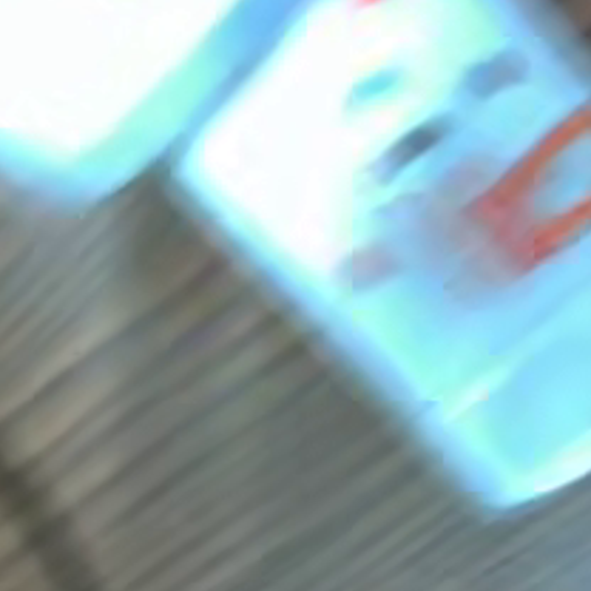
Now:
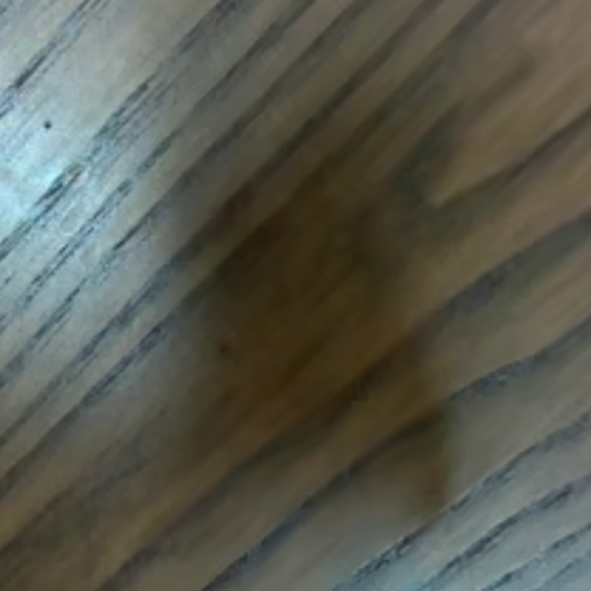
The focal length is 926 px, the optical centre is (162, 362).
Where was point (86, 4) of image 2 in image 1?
out of view
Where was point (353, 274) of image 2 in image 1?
out of view
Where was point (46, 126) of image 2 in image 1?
out of view
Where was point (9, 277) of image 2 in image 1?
out of view
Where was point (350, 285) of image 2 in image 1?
out of view
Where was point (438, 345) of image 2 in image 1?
out of view
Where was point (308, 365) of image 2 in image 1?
out of view
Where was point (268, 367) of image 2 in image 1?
out of view
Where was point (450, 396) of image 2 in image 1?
out of view
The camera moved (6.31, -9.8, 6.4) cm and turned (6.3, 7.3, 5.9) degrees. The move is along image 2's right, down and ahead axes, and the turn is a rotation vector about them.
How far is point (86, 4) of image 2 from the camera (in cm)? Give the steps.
Same point in image 1: out of view, so can't triangulate
Estimated depth ≈ 11.5 cm
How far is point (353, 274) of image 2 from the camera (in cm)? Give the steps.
Same point in image 1: out of view, so can't triangulate
Estimated depth ≈ 12.0 cm
